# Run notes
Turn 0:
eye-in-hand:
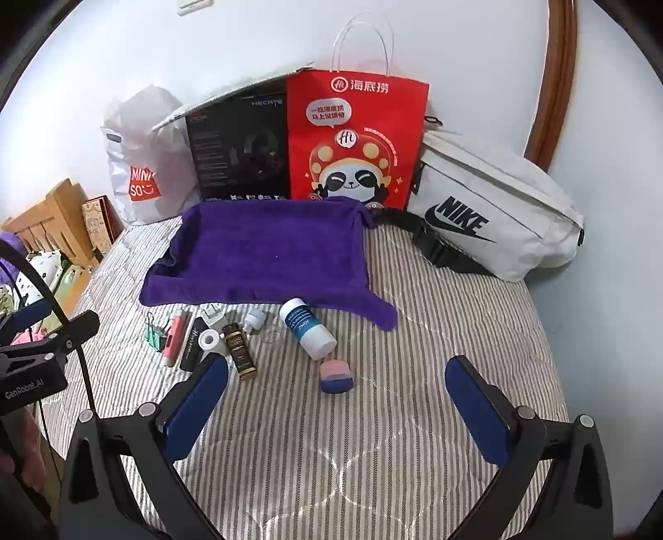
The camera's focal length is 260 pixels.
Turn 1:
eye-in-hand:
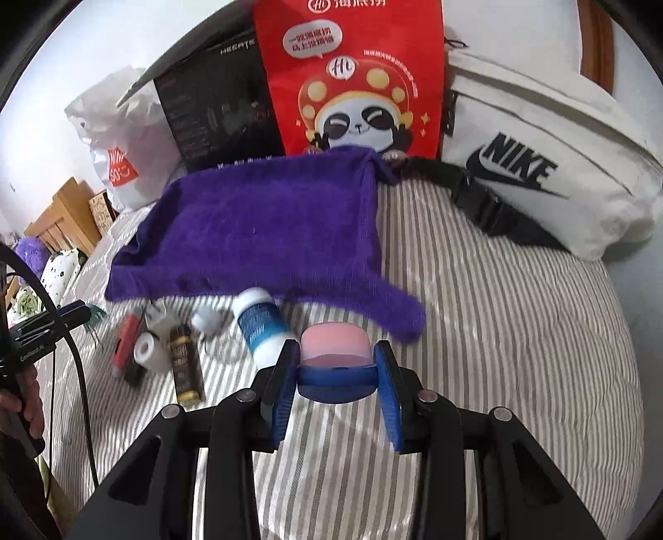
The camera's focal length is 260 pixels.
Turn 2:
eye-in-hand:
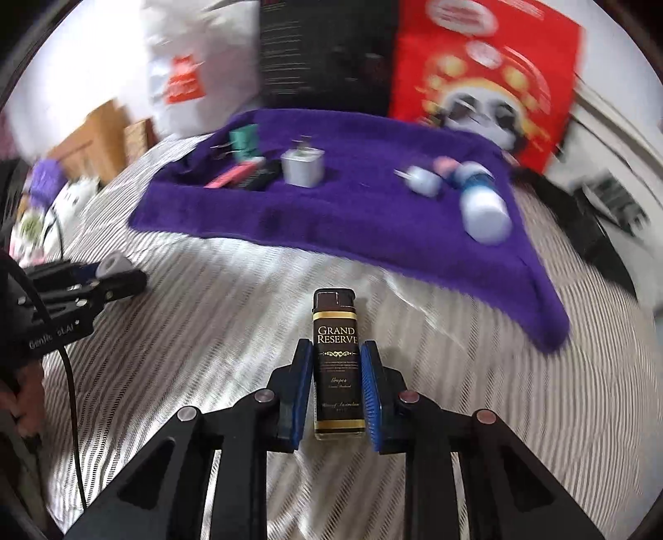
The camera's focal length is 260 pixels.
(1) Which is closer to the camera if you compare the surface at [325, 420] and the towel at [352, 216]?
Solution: The surface at [325, 420].
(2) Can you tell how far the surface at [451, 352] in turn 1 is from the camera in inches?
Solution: 6.9 inches.
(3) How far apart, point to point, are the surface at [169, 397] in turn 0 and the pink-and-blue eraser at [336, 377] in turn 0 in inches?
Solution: 8.6 inches.
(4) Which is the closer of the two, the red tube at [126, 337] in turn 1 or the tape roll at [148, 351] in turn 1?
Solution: The tape roll.
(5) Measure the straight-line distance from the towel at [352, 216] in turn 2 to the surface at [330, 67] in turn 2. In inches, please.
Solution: 11.0 inches.
